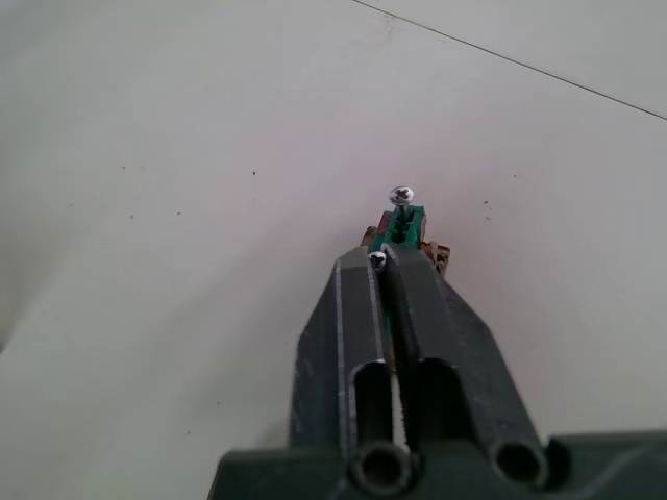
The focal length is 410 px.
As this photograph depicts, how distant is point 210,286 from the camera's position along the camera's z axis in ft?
0.39

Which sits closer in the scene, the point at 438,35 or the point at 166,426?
the point at 166,426

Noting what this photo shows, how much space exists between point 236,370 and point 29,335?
6.5cm

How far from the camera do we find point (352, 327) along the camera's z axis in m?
0.07

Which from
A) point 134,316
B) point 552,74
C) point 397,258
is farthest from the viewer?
point 552,74

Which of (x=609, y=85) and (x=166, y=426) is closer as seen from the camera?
(x=166, y=426)

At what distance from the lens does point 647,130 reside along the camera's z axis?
142 millimetres

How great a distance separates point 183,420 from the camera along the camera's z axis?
99 millimetres

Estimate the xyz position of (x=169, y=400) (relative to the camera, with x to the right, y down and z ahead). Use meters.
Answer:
(-0.041, 0.039, 0.102)

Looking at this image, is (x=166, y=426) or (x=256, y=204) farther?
(x=256, y=204)

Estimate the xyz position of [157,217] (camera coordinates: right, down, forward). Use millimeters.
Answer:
(-58, -10, 135)

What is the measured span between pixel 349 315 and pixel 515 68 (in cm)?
14.7

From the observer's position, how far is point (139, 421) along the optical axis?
0.10 m

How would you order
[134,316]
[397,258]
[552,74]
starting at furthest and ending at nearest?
[552,74] → [134,316] → [397,258]

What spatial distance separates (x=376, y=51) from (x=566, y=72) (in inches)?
3.06

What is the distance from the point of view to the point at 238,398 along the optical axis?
10.0cm

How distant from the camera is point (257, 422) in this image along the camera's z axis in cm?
9.6

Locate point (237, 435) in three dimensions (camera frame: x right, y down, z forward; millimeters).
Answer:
(-23, 44, 95)

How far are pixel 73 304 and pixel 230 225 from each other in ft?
0.17

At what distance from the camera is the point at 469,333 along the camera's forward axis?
6.6 cm

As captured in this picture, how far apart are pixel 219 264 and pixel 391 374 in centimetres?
7.5

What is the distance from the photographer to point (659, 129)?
5.60 inches
